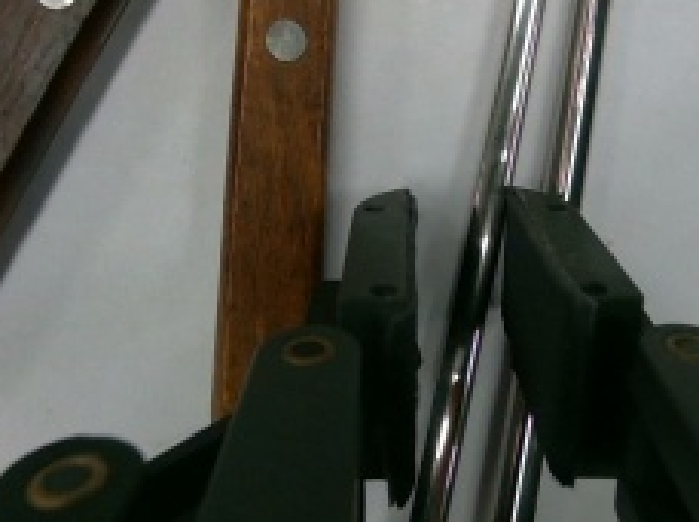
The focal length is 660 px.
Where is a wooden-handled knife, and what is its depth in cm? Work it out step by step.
Location: (273, 224)
Endpoints: (233, 120), (324, 126)
Size in the image = sqrt((324 - 233)^2 + (126 - 120)^2) = 91 px
Physical size ≈ 1.3 cm
Distance from the camera = focal length * physical size / size in the image = 660 * 1.3 / 91 = 9.4 cm
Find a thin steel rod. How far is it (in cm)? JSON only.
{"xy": [471, 294], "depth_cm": 9.6}
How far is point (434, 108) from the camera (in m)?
0.110
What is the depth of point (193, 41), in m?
0.105
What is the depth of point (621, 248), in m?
0.116
